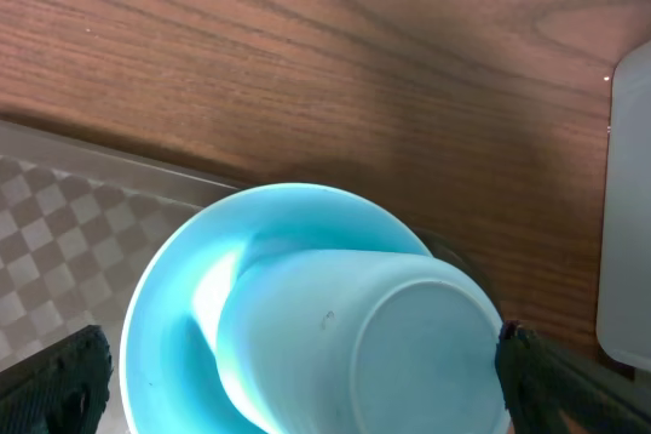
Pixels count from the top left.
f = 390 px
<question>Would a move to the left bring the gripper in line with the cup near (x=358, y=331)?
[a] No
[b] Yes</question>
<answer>[a] No</answer>
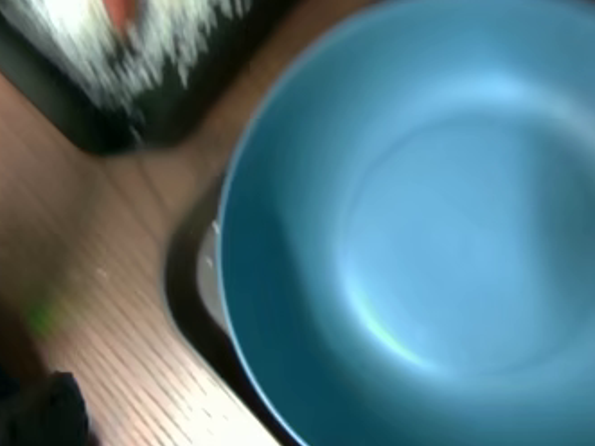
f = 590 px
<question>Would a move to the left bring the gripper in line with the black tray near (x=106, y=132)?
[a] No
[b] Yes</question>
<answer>[b] Yes</answer>
